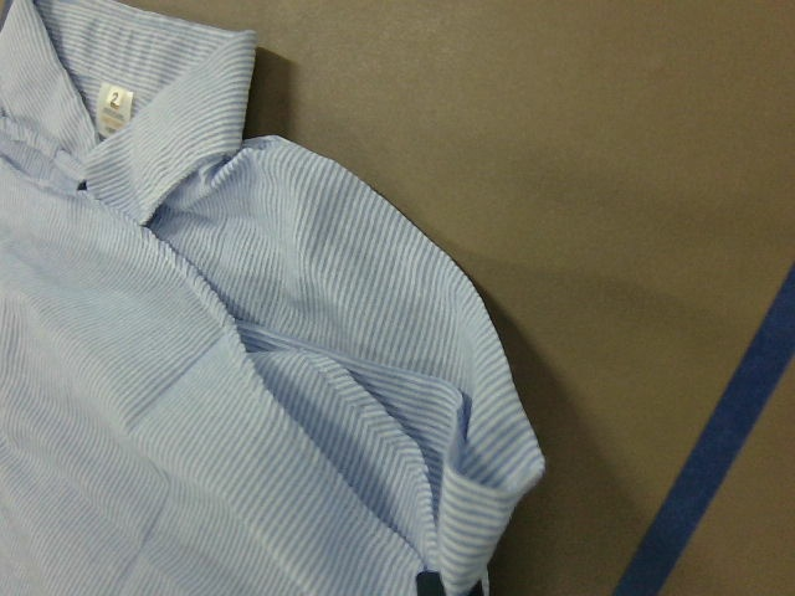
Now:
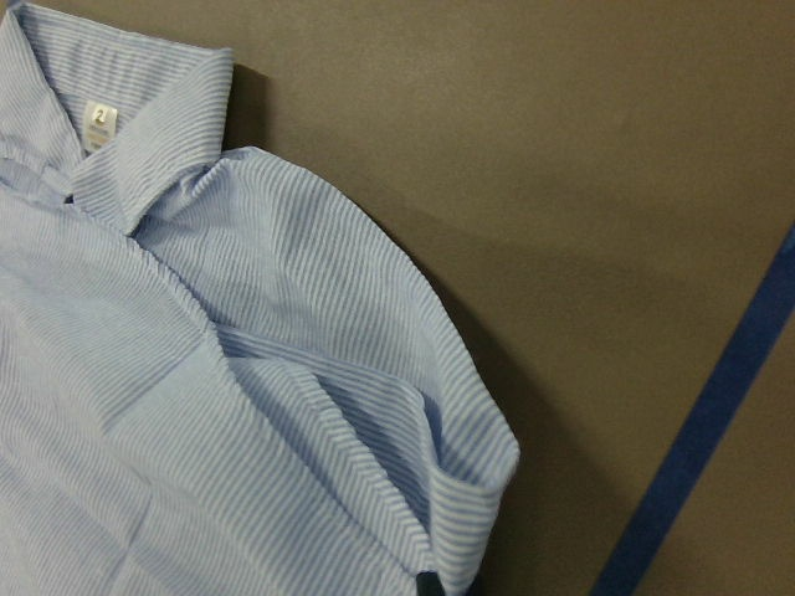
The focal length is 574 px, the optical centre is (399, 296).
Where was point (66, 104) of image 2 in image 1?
[80, 86]
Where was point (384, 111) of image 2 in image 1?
[411, 99]
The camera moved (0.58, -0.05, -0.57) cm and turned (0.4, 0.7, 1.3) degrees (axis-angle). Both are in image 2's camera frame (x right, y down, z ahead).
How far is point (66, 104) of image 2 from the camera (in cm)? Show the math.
In image 1: (80, 86)
Lens distortion: small
Without the rotation = (80, 86) rotated by (-0.4, -0.7, -1.3) degrees = (67, 96)
Shift in y = 96 - 104 = -8 px, too small to triangulate
Depth by eye ~ 27.2 cm
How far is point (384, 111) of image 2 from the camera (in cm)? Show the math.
In image 1: (411, 99)
Lens distortion: small
Without the rotation = (411, 99) rotated by (-0.4, -0.7, -1.3) degrees = (400, 103)
Shift in x = 400 - 384 = 16 px
Pixels from centre = 400 - 399 = 1 px
Depth = (focal length * move right - pixels from centre * move ahead) / shift = (574 * 0.58 - 1 * (-0.57)) / 16 = (332.92 - (-0.57)) / 16 = 333.49 / 16 = 20.8 cm
